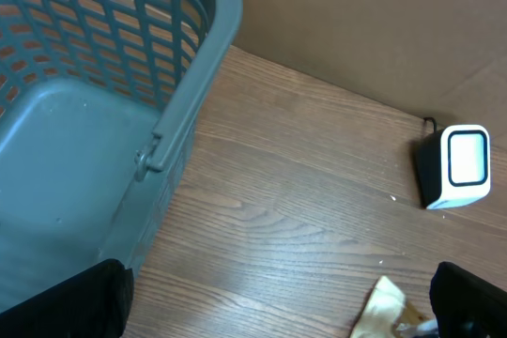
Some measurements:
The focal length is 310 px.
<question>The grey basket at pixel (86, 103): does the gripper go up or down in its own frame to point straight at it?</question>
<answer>Shift down.</answer>
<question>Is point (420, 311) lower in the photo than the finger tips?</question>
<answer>Yes.</answer>
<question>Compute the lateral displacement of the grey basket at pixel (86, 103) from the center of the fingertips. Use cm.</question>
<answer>My estimate is 26.9 centimetres left.</answer>
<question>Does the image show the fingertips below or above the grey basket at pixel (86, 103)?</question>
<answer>The fingertips appear below the grey basket at pixel (86, 103) in the image.</answer>
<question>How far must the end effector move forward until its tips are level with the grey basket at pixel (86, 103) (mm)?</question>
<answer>That'd be 359 millimetres.</answer>
